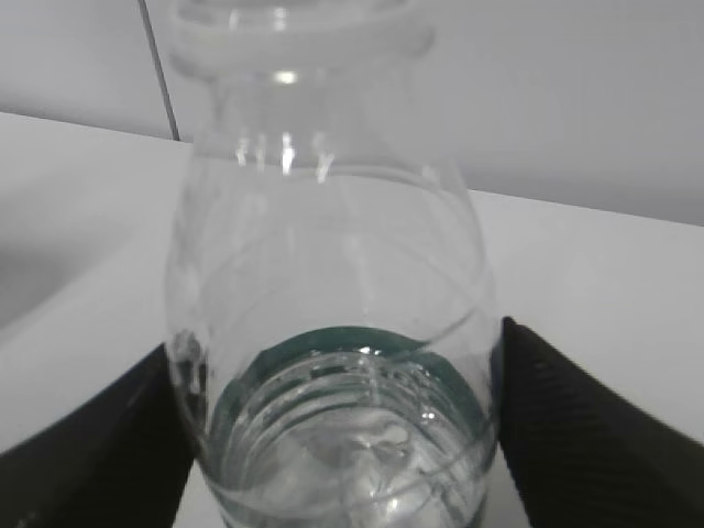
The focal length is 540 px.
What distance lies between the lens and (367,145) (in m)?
0.377

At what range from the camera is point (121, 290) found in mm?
295

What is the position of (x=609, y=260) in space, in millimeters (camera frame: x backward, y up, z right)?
(-278, -8, 130)

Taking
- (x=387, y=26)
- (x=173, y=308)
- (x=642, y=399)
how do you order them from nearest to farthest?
(x=642, y=399)
(x=173, y=308)
(x=387, y=26)

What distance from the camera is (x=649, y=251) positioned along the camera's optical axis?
0.280m

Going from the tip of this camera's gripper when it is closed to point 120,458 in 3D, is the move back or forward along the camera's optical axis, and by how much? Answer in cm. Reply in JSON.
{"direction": "back", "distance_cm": 4.3}

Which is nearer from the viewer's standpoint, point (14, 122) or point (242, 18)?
point (242, 18)

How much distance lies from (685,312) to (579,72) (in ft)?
0.471

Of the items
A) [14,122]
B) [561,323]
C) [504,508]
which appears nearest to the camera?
[504,508]

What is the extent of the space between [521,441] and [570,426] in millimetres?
22

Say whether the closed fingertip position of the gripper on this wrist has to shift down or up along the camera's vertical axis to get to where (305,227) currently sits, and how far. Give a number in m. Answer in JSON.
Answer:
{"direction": "up", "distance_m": 0.036}

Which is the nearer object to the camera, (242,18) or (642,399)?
(642,399)

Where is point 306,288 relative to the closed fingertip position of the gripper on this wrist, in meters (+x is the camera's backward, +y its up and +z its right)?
(-0.162, 0.002, -0.024)

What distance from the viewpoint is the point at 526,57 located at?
1.030 feet

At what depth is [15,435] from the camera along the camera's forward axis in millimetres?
222

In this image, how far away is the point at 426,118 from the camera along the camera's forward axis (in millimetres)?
364

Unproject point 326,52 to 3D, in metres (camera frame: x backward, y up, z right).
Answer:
(-0.377, 0.133, -0.020)

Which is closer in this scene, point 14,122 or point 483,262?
point 483,262

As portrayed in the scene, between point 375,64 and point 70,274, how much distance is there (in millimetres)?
231

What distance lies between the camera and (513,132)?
342mm

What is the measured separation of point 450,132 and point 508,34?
7.2 centimetres

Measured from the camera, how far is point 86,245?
33.8cm

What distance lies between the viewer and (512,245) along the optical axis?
29.5 cm

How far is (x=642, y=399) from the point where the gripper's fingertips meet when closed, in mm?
144

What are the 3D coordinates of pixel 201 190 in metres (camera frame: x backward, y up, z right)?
(-0.378, 0.037, -0.107)

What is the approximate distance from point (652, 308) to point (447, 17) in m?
0.197

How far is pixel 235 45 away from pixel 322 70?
7.4 centimetres
